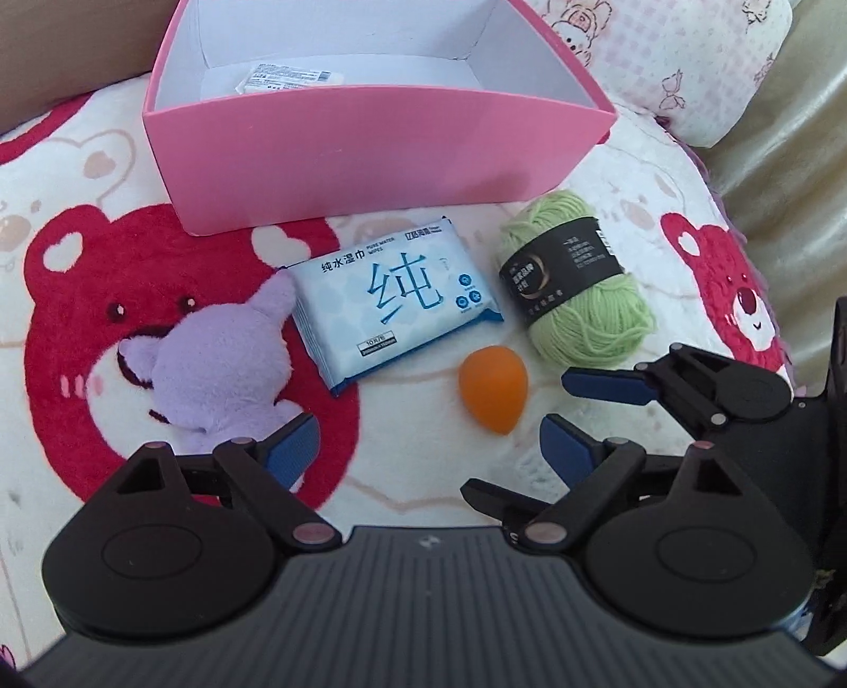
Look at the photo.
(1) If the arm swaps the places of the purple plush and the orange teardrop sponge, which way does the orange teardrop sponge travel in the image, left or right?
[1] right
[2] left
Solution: 2
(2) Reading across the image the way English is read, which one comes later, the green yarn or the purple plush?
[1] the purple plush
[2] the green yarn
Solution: 2
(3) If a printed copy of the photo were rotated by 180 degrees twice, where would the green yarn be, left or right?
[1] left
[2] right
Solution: 2
